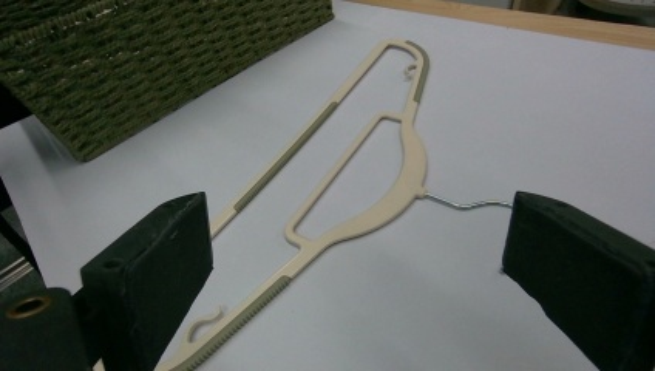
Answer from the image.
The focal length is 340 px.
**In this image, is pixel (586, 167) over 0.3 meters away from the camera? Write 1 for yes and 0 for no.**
0

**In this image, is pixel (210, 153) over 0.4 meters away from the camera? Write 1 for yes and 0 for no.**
0

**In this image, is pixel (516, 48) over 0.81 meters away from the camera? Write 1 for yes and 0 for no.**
0

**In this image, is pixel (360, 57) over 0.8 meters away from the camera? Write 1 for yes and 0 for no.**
0

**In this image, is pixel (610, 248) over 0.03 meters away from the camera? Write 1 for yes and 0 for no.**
1

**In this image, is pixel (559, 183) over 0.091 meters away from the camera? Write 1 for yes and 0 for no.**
1

